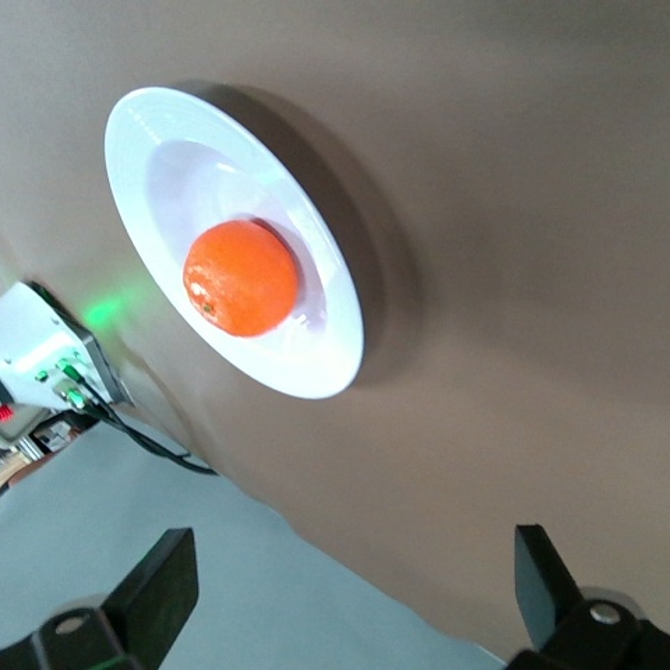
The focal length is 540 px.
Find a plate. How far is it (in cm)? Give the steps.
Pixel: (189, 170)
Endpoints: (128, 95), (341, 389)
Size in pixels = √((341 − 128)² + (389 − 95)²) = 363 px
Real size ≈ 21.0 cm
Depth = focal length × real size ÷ size in pixels = 540 × 21.0 ÷ 363 = 31.2 cm
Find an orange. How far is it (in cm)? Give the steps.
Pixel: (242, 282)
Endpoints: (199, 235), (282, 318)
Size in pixels = √((282 − 199)² + (318 − 235)²) = 117 px
Real size ≈ 7.1 cm
Depth = focal length × real size ÷ size in pixels = 540 × 7.1 ÷ 117 = 32.8 cm
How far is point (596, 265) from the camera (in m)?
0.231
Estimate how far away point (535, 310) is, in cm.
26.6
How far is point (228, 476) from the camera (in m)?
0.784
